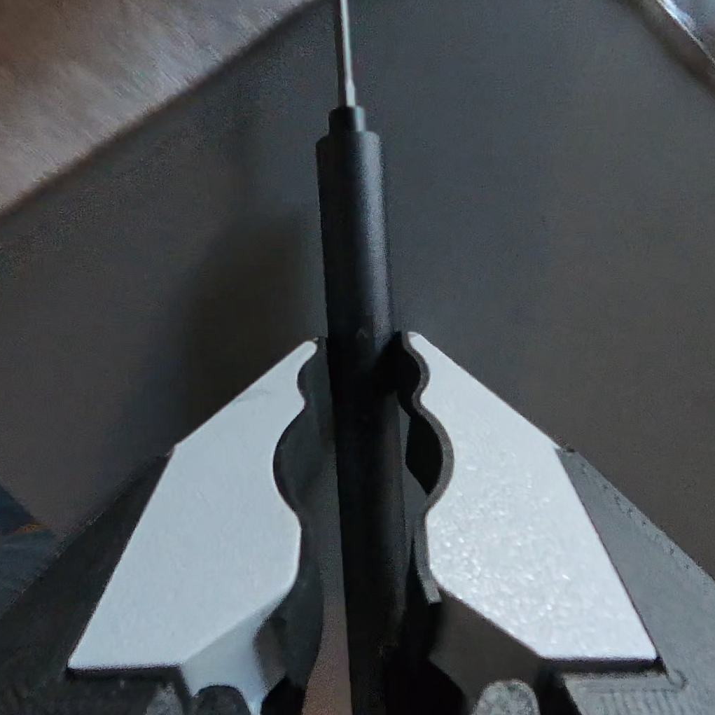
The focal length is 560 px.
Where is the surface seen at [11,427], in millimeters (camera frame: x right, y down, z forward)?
(-92, 19, 152)

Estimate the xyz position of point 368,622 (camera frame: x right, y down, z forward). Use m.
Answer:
(0.003, 0.066, 0.137)

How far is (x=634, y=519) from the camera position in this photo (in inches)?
3.15

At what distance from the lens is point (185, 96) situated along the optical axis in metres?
0.151

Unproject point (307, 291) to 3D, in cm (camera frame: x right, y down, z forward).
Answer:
(-1.3, -1.8, 15.5)

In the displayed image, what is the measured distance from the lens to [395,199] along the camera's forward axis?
156 millimetres

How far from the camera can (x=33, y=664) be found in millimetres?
63

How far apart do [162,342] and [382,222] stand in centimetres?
6.7

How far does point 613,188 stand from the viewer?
15.8 cm

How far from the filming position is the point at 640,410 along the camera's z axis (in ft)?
0.530

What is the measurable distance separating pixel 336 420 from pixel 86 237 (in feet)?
0.266

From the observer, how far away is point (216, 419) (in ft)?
0.340

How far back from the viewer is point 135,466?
6.08 inches

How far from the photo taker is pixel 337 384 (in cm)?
13.8
